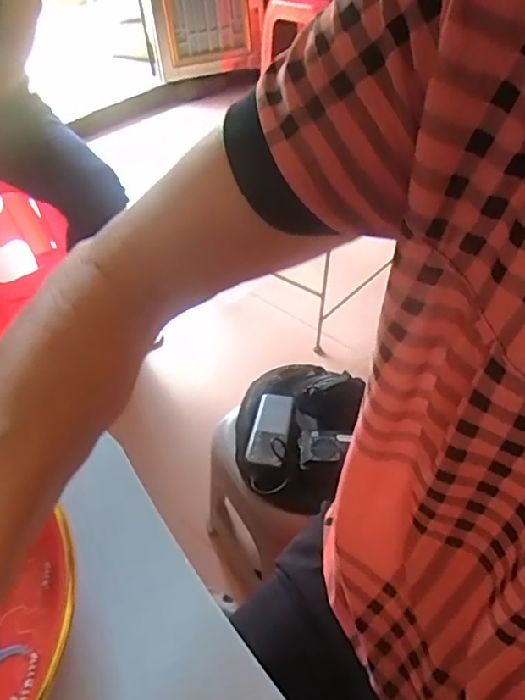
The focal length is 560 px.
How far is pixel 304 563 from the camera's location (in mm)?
450

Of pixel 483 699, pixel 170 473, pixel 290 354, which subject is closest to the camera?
pixel 483 699

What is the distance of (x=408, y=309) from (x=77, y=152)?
1.274m

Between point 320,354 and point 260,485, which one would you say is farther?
point 320,354

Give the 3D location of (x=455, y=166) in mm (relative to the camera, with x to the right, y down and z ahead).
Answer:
(71, -67, 206)

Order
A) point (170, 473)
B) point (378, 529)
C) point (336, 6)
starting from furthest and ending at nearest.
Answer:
point (170, 473), point (378, 529), point (336, 6)

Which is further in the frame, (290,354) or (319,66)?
(290,354)

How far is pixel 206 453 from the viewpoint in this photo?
1.416 m

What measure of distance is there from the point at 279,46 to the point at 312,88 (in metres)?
2.256

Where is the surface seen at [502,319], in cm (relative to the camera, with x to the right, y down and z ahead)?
(9.3, -1.2, 21.7)

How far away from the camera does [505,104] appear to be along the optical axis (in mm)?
195

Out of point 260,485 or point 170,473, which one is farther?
point 170,473

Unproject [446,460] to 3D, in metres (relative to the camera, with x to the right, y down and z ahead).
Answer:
(0.084, 0.051, 0.258)

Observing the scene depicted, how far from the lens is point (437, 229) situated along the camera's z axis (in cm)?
22.2

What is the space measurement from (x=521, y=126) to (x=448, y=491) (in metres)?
0.165

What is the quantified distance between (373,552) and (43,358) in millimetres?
240

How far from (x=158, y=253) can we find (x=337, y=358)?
4.085 ft

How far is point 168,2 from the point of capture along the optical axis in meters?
2.516

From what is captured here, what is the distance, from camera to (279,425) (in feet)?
2.711

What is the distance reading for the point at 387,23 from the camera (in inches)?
7.65

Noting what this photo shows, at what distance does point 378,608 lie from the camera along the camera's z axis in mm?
374

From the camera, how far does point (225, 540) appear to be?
1.007 metres
